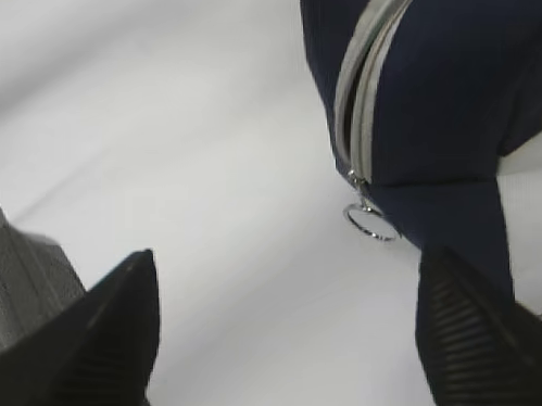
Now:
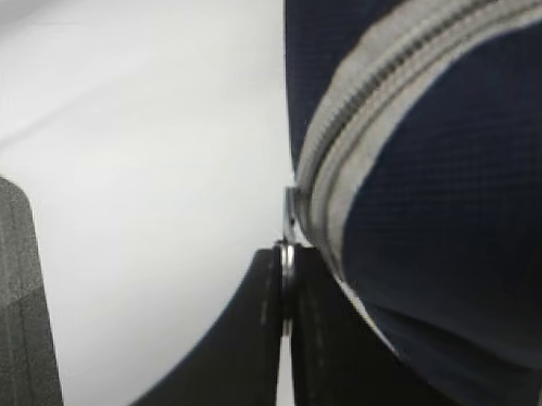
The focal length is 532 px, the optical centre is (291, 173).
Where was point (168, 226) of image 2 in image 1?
[197, 236]
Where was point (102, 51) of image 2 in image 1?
[94, 121]
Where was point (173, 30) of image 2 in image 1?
[155, 92]
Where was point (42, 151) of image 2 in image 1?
[61, 210]
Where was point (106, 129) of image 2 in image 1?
[117, 179]
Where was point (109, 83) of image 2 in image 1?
[108, 143]
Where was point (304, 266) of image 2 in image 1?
on the gripper
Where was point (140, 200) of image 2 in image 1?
[165, 223]
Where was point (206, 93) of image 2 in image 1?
[200, 131]
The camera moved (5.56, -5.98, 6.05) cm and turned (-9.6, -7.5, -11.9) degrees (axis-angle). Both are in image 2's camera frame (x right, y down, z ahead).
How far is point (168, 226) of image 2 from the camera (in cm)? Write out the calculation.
Same point in image 1: (197, 236)
Lens distortion: small
Corrected for the turn = (197, 236) rotated by (9.6, 7.5, 11.9) degrees = (266, 134)
Disparity in x = 266 - 168 = 98 px
Pixels from centre = 266 - 291 = -25 px
Depth = (focal length * move right - pixels from centre * move ahead) / disparity = (532 * 5.56 - (-25) * 6.05) / 98 = (2957.92 - (-151.25)) / 98 = 3109.17 / 98 = 31.7 cm
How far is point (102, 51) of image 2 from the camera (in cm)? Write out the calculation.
Same point in image 1: (94, 121)
Lens distortion: small
Corrected for the turn = (94, 121) rotated by (9.6, 7.5, 11.9) degrees = (188, 0)
Disparity in x = 188 - 102 = 86 px
Pixels from centre = 188 - 291 = -103 px
Depth = (focal length * move right - pixels from centre * move ahead) / disparity = (532 * 5.56 - (-103) * 6.05) / 86 = (2957.92 - (-623.15)) / 86 = 3581.07 / 86 = 41.6 cm
